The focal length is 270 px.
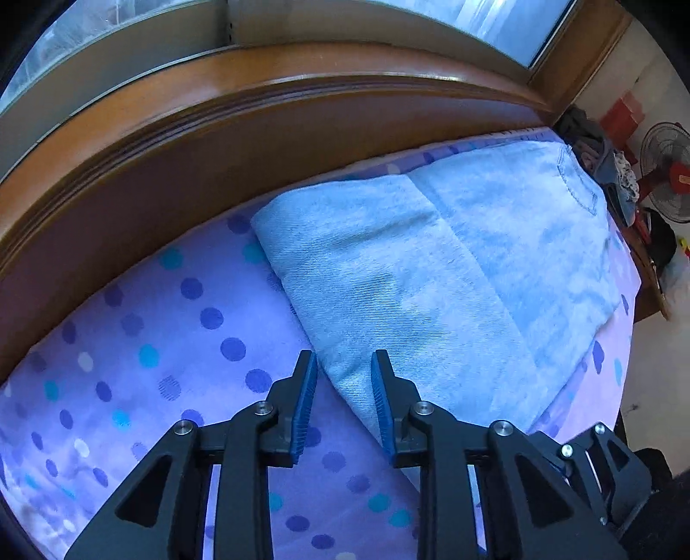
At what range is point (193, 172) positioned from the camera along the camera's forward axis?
110 mm

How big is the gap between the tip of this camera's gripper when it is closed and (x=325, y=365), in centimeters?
1.0

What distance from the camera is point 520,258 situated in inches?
7.96

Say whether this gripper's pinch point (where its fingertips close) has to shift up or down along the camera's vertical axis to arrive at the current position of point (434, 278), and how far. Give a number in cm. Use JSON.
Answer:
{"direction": "up", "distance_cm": 4.1}

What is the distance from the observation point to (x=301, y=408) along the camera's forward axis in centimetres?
8.2

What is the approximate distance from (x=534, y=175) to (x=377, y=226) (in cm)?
31.1

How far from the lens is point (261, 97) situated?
0.331 feet

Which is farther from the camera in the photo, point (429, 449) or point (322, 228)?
point (322, 228)

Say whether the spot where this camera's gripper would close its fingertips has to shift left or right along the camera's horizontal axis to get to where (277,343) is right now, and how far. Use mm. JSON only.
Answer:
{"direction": "left", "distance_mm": 34}

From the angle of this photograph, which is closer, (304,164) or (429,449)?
(429,449)

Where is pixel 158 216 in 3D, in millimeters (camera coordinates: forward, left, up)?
(114, 100, 39)

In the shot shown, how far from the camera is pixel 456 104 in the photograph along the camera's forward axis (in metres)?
0.197

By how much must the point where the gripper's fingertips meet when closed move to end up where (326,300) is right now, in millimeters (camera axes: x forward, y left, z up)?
(4, 9, 29)

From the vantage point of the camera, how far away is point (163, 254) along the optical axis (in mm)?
132

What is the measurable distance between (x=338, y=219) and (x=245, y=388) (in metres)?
0.102

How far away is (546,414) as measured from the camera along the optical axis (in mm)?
154

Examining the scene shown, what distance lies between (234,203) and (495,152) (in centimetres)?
30.8

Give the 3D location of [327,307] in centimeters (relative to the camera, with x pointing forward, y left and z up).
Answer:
(13.4, 0.9, -0.9)

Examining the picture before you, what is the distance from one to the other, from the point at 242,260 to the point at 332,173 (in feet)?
0.306

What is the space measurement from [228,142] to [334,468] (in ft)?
0.580

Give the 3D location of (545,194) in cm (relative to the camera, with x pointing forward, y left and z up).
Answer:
(27.0, -27.6, 12.9)

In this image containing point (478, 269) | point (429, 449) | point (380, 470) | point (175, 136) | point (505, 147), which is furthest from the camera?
point (505, 147)

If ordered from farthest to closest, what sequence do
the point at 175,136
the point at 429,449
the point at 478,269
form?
1. the point at 478,269
2. the point at 175,136
3. the point at 429,449

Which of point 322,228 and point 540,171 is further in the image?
point 540,171

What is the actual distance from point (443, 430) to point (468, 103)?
29.3 centimetres

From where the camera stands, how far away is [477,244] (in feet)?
0.630

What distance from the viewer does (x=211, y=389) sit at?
116 mm
